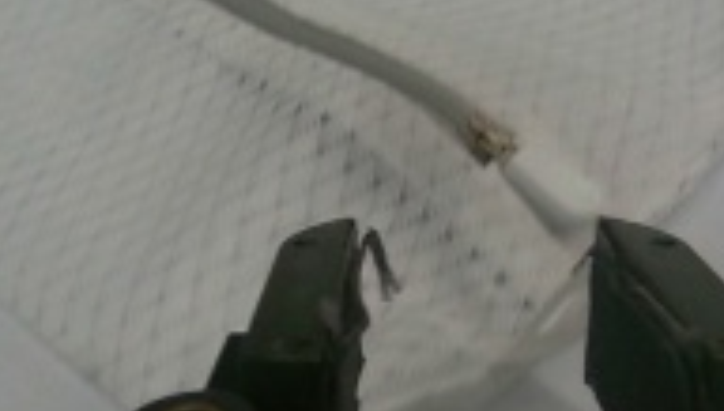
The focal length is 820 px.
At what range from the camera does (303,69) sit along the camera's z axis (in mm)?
182

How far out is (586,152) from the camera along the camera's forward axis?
0.558ft

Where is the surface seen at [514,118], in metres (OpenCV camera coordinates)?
(0.032, -0.018, 0.171)

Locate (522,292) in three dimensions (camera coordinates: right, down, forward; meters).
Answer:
(0.029, 0.016, 0.145)

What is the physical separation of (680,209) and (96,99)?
131 millimetres

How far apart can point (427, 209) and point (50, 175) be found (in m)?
0.083

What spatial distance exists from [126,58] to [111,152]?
2.7cm

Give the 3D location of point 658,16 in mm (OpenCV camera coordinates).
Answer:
(70, -44, 191)

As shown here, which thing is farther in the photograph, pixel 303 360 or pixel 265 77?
pixel 265 77

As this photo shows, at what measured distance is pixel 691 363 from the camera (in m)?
0.073

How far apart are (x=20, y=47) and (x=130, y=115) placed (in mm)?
37

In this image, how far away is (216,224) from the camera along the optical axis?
0.548 feet

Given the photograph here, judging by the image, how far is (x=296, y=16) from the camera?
19.1 cm

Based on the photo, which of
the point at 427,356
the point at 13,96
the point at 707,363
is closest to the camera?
the point at 707,363

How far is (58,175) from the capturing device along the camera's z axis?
180 millimetres

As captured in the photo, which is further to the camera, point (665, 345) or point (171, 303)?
point (171, 303)

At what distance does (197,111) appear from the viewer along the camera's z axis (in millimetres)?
185

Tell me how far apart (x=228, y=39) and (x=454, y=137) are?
0.063 metres

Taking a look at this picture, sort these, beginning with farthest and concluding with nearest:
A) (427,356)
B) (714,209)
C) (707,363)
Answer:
(714,209)
(427,356)
(707,363)

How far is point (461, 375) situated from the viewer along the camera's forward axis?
5.60 inches

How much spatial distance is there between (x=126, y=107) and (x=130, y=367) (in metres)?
0.063

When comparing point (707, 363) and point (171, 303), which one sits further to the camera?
point (171, 303)

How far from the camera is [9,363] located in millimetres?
160
